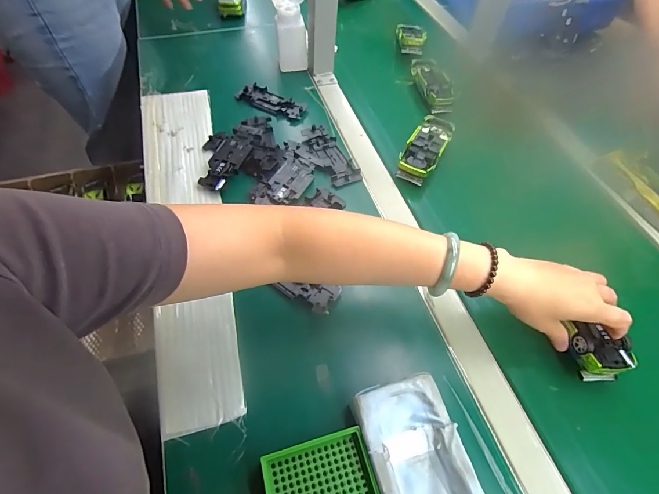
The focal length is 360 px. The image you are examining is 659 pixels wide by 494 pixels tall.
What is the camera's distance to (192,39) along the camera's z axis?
0.731 metres

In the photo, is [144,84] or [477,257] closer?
[477,257]

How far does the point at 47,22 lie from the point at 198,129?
40.2cm

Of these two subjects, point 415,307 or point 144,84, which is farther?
point 144,84

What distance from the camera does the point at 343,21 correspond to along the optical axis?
0.880m

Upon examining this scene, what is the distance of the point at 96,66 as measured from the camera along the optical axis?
74.6cm

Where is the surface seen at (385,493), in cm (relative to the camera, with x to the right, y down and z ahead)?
(4.6, 20.3, 29.8)

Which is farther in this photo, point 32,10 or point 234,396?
point 32,10

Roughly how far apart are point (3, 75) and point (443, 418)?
227.6 centimetres

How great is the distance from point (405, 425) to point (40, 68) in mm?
916

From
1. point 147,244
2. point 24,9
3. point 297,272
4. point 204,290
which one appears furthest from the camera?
point 24,9

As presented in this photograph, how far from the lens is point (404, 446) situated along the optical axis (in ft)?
1.062

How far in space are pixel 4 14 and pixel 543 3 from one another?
1023 mm

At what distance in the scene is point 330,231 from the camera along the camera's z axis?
0.315 metres

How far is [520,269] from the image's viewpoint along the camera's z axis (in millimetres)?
340

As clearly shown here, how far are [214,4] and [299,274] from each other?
713 mm

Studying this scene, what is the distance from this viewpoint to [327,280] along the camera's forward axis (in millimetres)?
347

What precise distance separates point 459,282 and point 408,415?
13.2cm

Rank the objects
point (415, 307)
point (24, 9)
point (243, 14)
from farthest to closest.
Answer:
point (243, 14), point (24, 9), point (415, 307)

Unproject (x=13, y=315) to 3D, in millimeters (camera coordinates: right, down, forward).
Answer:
(-164, 35, 188)

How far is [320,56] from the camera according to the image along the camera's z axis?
687 millimetres

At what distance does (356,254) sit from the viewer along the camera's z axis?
326 millimetres

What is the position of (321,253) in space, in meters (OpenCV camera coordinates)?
(-0.007, 0.006, 0.322)
